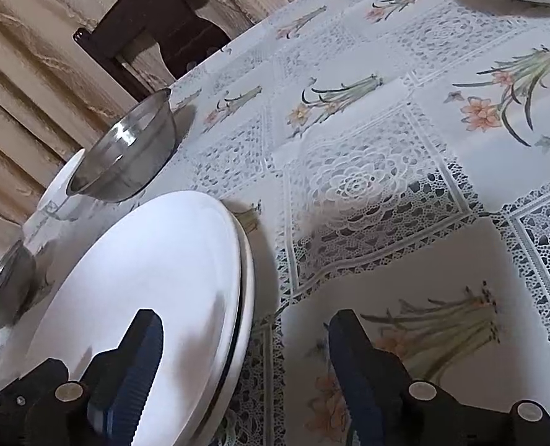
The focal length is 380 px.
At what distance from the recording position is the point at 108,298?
24.7 cm

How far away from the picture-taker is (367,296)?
15.1cm

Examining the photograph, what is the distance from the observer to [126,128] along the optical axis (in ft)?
1.455

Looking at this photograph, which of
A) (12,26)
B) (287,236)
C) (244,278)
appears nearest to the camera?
(244,278)

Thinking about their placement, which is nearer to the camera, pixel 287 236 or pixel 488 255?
pixel 488 255

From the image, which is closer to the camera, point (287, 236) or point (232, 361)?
point (232, 361)

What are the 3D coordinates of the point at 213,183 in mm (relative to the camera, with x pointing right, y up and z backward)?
(-48, 31, -296)

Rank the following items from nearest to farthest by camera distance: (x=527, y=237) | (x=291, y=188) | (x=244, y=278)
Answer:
(x=527, y=237) < (x=244, y=278) < (x=291, y=188)

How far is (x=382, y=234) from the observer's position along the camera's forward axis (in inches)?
6.55

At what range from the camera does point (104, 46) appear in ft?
2.507

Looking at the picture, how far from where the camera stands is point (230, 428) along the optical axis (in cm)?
14.5

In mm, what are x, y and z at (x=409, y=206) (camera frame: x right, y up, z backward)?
(61, 7, -166)

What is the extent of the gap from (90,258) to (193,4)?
69.8 centimetres

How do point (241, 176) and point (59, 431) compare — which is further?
point (241, 176)

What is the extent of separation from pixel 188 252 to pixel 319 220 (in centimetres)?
7.9

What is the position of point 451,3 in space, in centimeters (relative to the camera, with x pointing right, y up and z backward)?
(14.8, 17.8, -25.1)

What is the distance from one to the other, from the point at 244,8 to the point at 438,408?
729 mm

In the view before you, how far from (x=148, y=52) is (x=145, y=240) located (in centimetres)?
74.4

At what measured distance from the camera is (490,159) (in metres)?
0.151

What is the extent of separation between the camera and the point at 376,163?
0.645 ft

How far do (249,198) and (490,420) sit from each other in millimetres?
203

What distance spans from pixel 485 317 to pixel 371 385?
61 millimetres

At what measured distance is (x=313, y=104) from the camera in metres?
0.280
